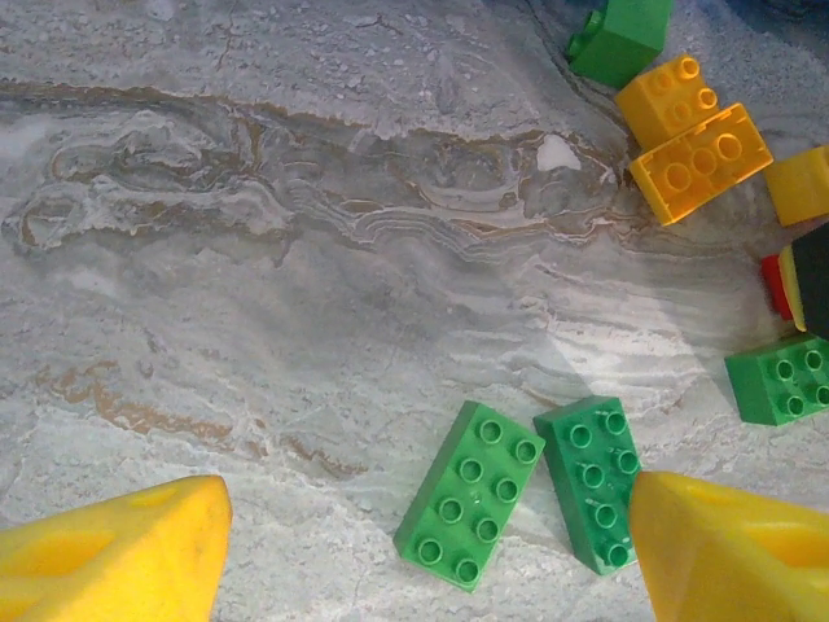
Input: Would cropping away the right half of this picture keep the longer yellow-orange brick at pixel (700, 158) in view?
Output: No.
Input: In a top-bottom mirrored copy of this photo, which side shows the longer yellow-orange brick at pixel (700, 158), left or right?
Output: Right.
